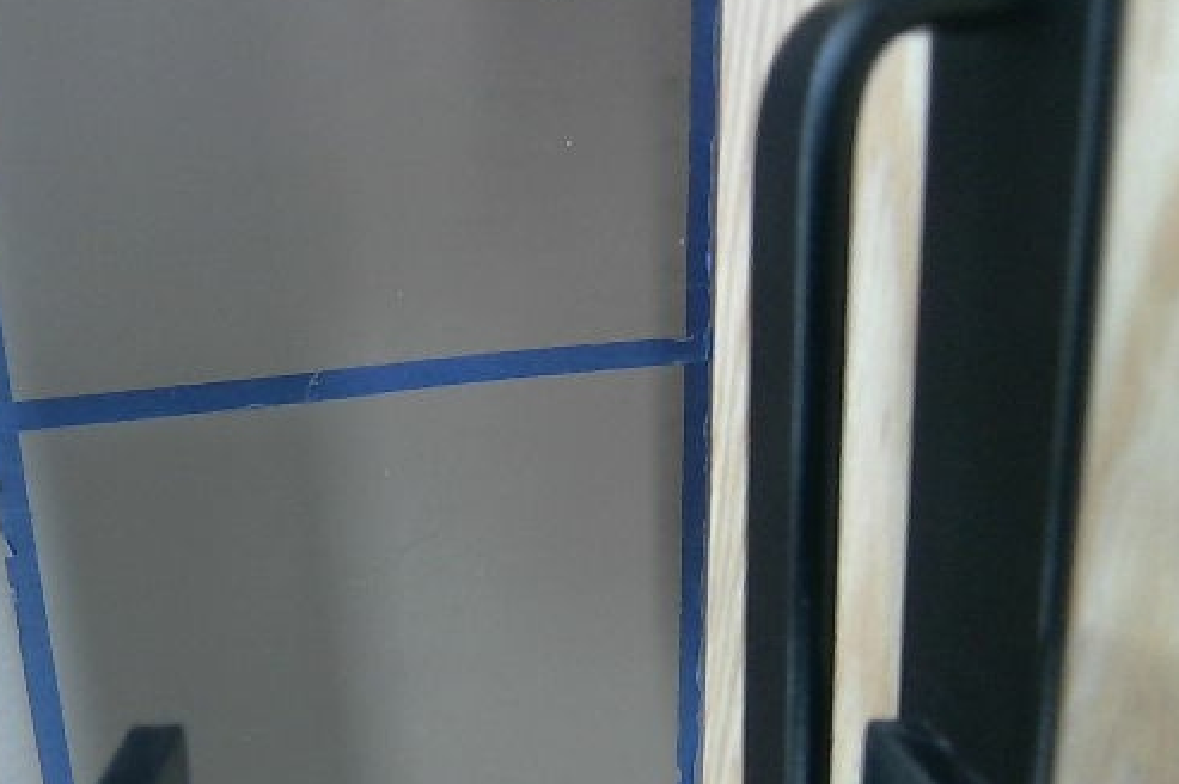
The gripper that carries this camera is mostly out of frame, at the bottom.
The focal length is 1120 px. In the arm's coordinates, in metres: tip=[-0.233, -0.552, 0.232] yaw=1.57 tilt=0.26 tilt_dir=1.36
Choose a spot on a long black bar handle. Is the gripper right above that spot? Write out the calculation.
Long black bar handle: at (802, 168)
Spot straight below the gripper: (318, 425)
Error right in the picture ≈ 0.027 m
Error up in the picture ≈ 0.079 m
Picture right, in the arm's axes = (cos(yaw), sin(yaw)) = (cos(1.57), sin(1.57)) = (0.001, 1.000)
Picture up, in the arm's axes = (-sin(yaw), cos(yaw)) = (-1.000, 0.001)
Move = error right × picture right + error up × picture up = 0.027 × (0.001, 1.000) + 0.079 × (-1.000, 0.001) = (-0.079, 0.027) m
Target = tip + move = (-0.233, -0.552) + (-0.079, 0.027) = (-0.312, -0.525) m
Distance to move = √((-0.079)² + 0.027²) = 0.083 m
Lined up (within 0.02 m)? 0.083 ≥ 0.02, so no
